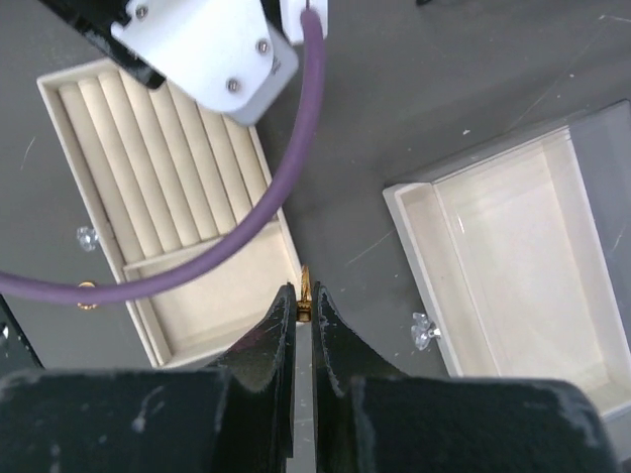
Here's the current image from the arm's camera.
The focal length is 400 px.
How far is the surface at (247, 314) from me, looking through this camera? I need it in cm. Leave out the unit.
33.0

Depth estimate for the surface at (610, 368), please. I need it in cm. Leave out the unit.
32.2

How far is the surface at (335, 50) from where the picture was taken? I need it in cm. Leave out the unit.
31.7

